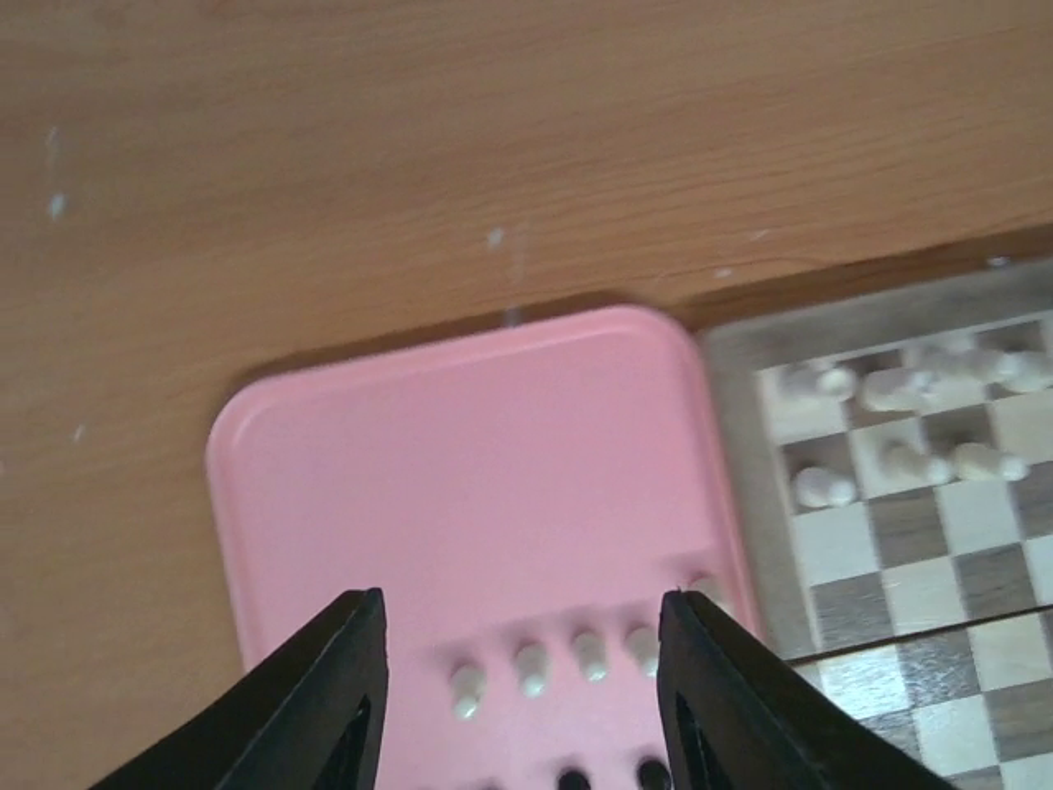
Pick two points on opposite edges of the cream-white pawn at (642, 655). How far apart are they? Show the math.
True size ≈ 1.9 cm
Edge pixels: (642, 626), (642, 672)
Apparent size = 672 - 626 = 46 px
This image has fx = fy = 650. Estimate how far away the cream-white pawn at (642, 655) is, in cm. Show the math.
Depth = focal length × true size / apparent size = 650 × 1.9 / 46 = 26.8 cm
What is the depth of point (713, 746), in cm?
7.4
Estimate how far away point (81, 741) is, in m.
0.287
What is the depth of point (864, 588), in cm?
26.7
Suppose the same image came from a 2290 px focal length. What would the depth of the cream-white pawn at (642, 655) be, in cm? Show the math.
Depth = focal length × true size / apparent size = 2290 × 1.9 / 46 = 94.6 cm
